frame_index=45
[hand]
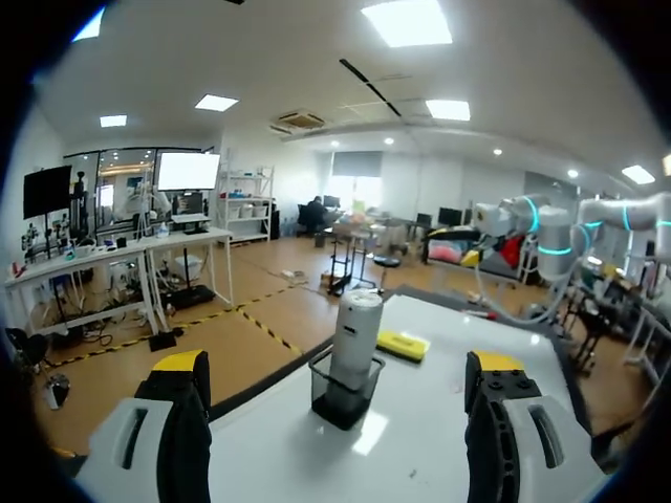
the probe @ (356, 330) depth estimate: 8.9 in.
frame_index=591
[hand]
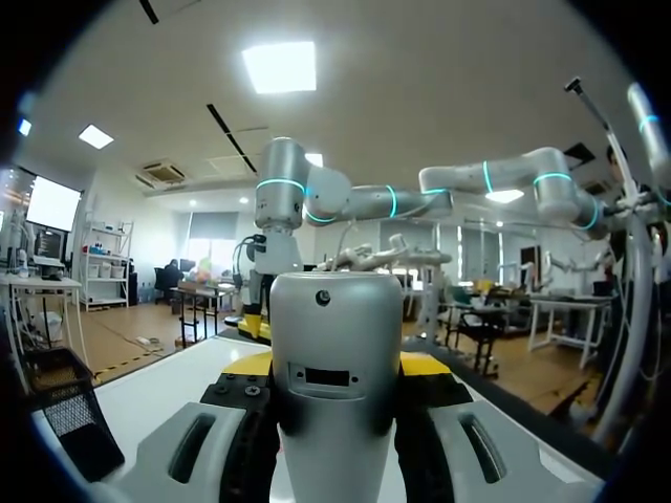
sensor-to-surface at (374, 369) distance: 2.9 in.
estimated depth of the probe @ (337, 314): 2.9 in.
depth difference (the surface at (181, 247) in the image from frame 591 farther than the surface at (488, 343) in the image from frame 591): 110.0 in.
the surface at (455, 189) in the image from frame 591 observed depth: 23.4 in.
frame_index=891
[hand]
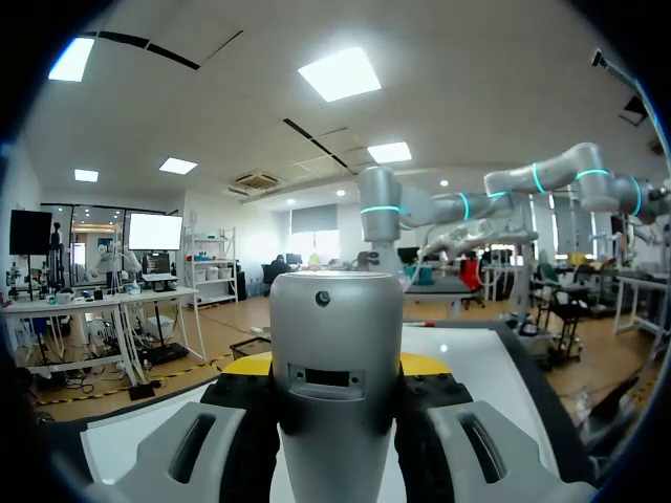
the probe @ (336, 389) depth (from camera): 2.9 in.
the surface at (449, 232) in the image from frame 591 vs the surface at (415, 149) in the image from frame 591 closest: The surface at (415, 149) in the image from frame 591.
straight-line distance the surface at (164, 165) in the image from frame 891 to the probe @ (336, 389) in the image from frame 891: 161.1 in.
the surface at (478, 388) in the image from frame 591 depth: 11.9 in.
